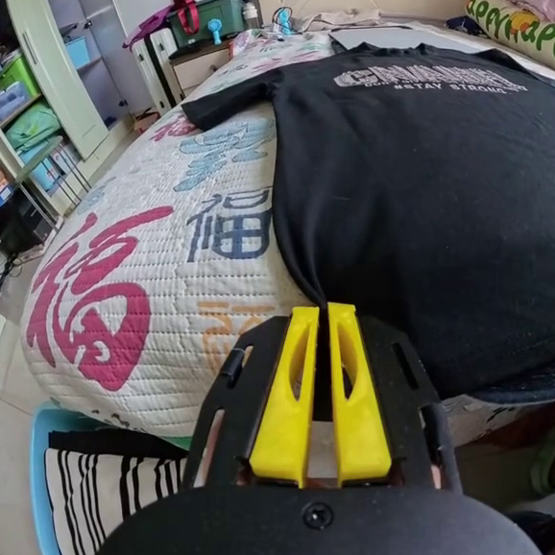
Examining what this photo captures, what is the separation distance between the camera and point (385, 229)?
181 millimetres

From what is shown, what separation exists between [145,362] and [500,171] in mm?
359

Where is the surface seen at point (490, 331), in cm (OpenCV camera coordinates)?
(12.8, 3.1, 12.7)

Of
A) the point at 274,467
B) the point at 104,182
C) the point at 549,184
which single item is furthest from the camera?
the point at 104,182

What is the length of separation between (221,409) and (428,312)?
0.132 meters

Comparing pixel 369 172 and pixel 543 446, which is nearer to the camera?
pixel 369 172

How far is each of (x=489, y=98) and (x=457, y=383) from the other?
440 mm

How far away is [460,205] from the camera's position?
0.562 feet

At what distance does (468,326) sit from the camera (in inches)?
5.26

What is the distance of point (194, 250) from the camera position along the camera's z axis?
225mm

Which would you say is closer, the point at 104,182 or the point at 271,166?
the point at 271,166

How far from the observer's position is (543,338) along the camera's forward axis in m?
0.111

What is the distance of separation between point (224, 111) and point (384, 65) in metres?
0.341

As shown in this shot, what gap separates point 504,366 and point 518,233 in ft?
0.330

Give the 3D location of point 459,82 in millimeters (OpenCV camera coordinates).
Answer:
(295, -356, 329)

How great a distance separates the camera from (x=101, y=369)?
0.678ft

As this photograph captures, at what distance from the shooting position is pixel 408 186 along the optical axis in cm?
19.8

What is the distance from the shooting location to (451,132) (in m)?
0.234

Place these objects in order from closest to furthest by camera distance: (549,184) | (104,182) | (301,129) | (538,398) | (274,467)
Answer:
(274,467)
(538,398)
(549,184)
(301,129)
(104,182)

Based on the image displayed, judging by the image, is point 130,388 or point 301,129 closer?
point 130,388

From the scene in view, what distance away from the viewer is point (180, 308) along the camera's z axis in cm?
20.4

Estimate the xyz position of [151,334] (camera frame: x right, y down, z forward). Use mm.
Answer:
(-103, 43, 205)

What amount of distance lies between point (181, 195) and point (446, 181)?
26.6cm
